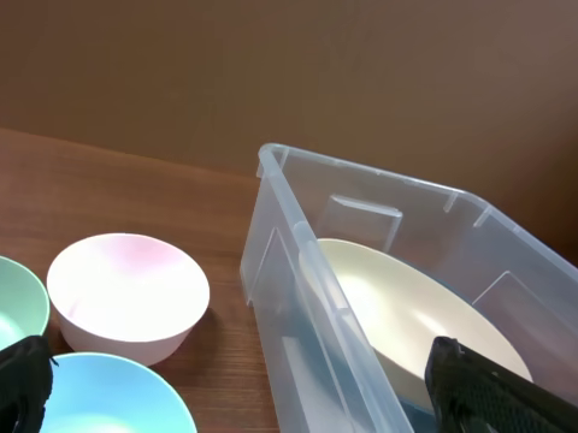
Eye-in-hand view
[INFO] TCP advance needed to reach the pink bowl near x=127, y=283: 8.4 inches
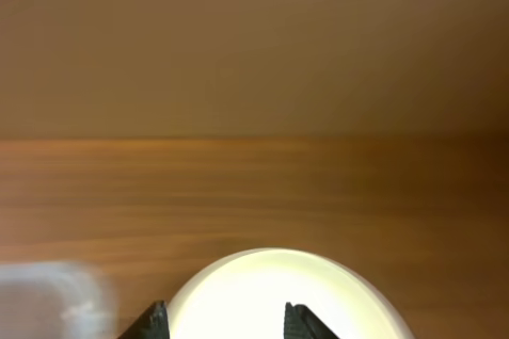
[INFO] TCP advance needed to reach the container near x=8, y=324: 5.5 inches
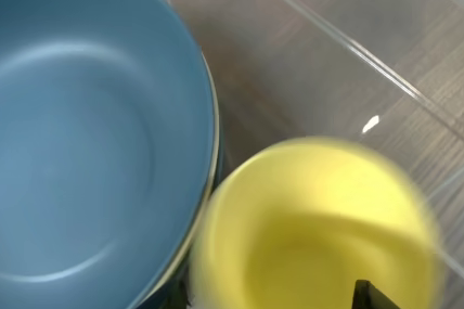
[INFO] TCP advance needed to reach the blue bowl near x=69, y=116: 5.2 inches
